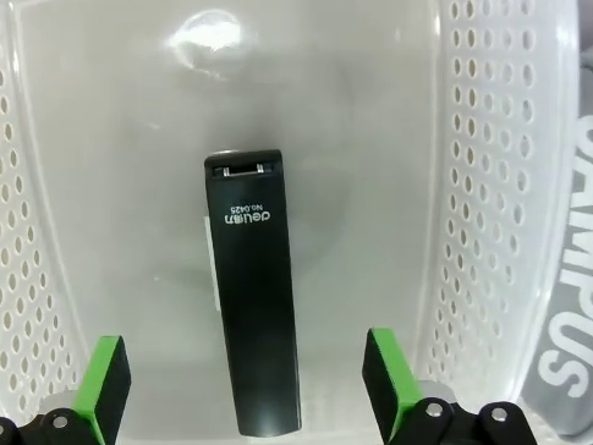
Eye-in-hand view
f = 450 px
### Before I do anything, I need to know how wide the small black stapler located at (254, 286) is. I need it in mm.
28 millimeters

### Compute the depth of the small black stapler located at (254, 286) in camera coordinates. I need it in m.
0.162 meters

